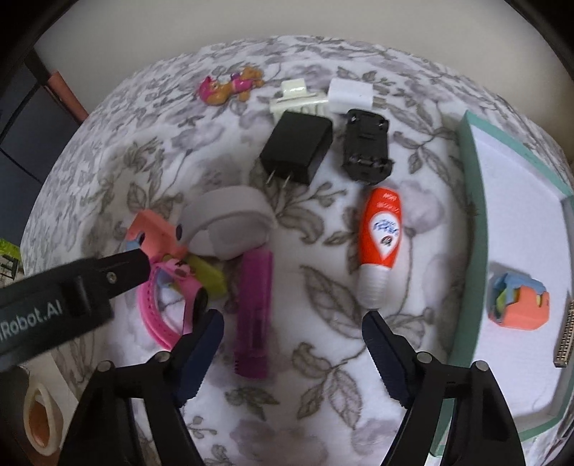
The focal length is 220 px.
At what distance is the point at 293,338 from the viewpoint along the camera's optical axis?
12.8cm

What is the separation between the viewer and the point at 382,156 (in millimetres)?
136

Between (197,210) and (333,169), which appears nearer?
(197,210)

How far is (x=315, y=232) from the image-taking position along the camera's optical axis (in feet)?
0.482

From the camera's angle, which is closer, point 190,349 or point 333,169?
point 190,349

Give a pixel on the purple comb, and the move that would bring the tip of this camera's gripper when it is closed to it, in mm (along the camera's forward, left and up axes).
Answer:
(254,315), offset (-3, 23, -1)

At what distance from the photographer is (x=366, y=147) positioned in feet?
0.453

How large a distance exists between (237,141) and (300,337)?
6.90 inches

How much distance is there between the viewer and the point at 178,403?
54mm

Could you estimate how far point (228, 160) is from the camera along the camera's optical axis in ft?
0.582

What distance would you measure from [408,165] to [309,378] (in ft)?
0.578

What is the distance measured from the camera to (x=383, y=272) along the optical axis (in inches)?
4.61

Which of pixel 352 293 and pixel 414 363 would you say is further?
pixel 352 293

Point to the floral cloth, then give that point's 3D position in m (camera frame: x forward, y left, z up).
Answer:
(316, 394), at (0.115, -0.015, -0.087)

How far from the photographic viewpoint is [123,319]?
14.5 centimetres

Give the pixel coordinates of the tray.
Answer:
(519, 215)

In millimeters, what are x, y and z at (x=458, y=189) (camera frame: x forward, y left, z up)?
(143, -142, 54)

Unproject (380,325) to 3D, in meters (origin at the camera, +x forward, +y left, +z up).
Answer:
(0.091, -0.040, -0.033)

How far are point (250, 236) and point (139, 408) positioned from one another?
178 millimetres

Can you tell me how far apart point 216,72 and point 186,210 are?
0.984 ft
